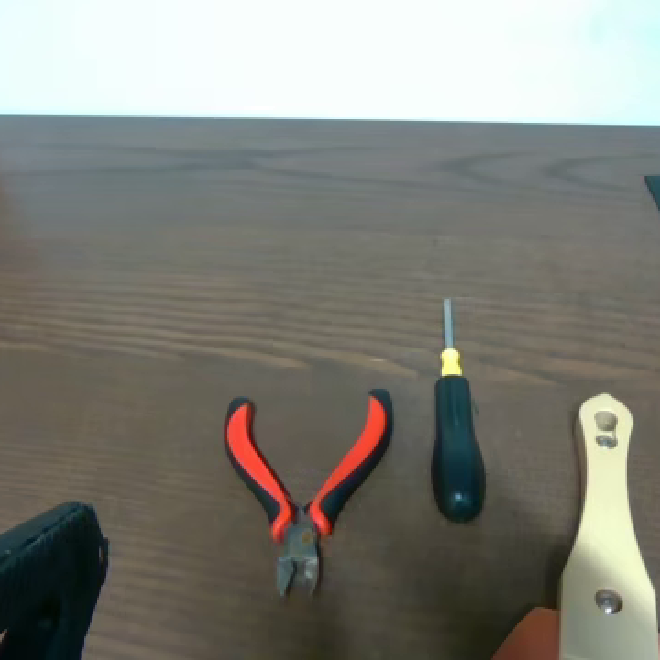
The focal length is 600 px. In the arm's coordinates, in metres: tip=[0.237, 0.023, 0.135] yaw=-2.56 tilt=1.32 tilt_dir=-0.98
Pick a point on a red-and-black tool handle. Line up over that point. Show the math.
Red-and-black tool handle: pixel (367, 450)
Where the gripper would land: below the image
Offset right in the image: about -0.016 m
Offset up in the image: about 0.128 m
Image right, in the arm's axes = (cos(yaw), sin(yaw)) = (cos(-2.56), sin(-2.56)) = (-0.836, -0.549)
Image up, in the arm's axes = (-sin(yaw), cos(yaw)) = (0.549, -0.836)
Move = offset right * image right + offset up * image up = -0.016 * (-0.836, -0.549) + 0.128 * (0.549, -0.836) = (0.084, -0.098) m
New position = tip + move = (0.237, 0.023) + (0.084, -0.098) = (0.321, -0.075) m
Distance to move = sqrt(0.084^2 + (-0.098)^2) = 0.129 m
Lined up already (within 0.02 m)? 0.129 >= 0.02, so no
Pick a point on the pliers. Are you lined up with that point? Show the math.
Pliers: pixel (299, 525)
Where the gripper would land: below the image
Offset right in the image: about -0.044 m
Offset up in the image: about 0.090 m
Image right, in the arm's axes = (cos(yaw), sin(yaw)) = (cos(-2.56), sin(-2.56)) = (-0.836, -0.549)
Image up, in the arm's axes = (-sin(yaw), cos(yaw)) = (0.549, -0.836)
Move = offset right * image right + offset up * image up = -0.044 * (-0.836, -0.549) + 0.090 * (0.549, -0.836) = (0.086, -0.051) m
New position = tip + move = (0.237, 0.023) + (0.086, -0.051) = (0.323, -0.028) m
Distance to move = sqrt(0.086^2 + (-0.051)^2) = 0.100 m
Lined up (within 0.02 m)? 0.100 >= 0.02, so no
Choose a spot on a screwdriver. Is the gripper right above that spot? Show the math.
Screwdriver: pixel (457, 464)
Where the gripper would land: below the image
Offset right in the image: about 0.025 m
Offset up in the image: about 0.113 m
Image right, in the arm's axes = (cos(yaw), sin(yaw)) = (cos(-2.56), sin(-2.56)) = (-0.836, -0.549)
Image up, in the arm's axes = (-sin(yaw), cos(yaw)) = (0.549, -0.836)
Move = offset right * image right + offset up * image up = 0.025 * (-0.836, -0.549) + 0.113 * (0.549, -0.836) = (0.041, -0.108) m
New position = tip + move = (0.237, 0.023) + (0.041, -0.108) = (0.278, -0.085) m
Distance to move = sqrt(0.041^2 + (-0.108)^2) = 0.116 m
Lined up (within 0.02 m)? 0.116 >= 0.02, so no
